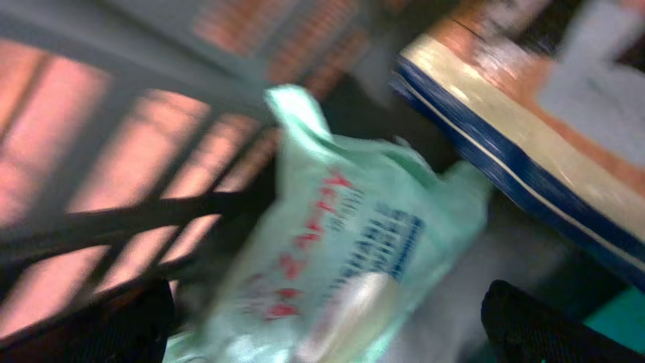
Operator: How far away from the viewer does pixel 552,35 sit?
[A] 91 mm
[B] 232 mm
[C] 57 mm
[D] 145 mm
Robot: A
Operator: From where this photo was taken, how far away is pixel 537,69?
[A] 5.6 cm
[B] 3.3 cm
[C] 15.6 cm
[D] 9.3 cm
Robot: D
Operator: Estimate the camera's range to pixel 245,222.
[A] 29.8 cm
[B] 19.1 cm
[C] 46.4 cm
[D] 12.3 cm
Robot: D
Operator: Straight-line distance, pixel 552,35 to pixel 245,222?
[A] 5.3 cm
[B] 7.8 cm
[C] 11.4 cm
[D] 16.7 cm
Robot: C
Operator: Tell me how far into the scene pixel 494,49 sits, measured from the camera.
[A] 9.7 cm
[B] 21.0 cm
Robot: A
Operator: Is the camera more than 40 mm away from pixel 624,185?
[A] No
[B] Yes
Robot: B
